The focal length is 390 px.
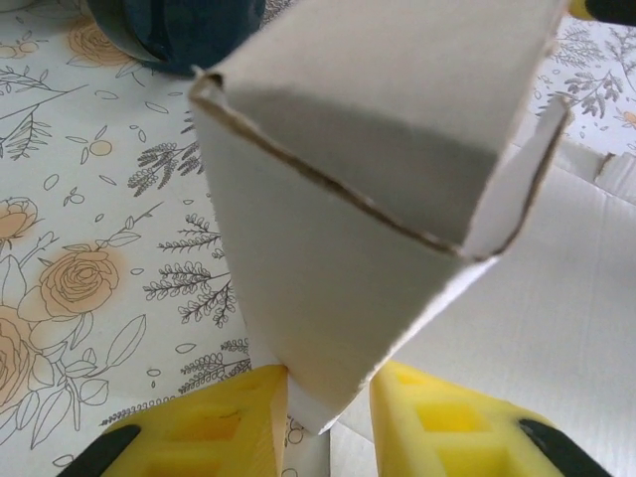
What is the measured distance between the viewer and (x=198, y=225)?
0.550ft

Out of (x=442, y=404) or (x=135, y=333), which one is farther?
(x=135, y=333)

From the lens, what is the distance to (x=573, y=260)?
0.661 ft

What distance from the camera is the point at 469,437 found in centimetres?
5.9

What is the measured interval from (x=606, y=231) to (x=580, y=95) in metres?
0.119

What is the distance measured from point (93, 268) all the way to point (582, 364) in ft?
0.698

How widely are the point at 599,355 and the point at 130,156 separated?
9.25 inches

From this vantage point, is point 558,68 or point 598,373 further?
point 558,68

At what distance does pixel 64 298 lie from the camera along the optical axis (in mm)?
142

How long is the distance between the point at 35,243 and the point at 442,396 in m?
0.158

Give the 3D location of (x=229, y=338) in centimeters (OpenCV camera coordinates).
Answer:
(-3.5, 3.8, 14.8)

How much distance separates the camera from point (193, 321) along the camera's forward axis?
0.148 m

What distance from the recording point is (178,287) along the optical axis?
0.153 m

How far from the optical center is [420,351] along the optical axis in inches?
6.33

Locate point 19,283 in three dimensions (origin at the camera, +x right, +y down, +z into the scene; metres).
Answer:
(-0.112, 0.016, 0.142)

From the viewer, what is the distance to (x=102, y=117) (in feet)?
0.604
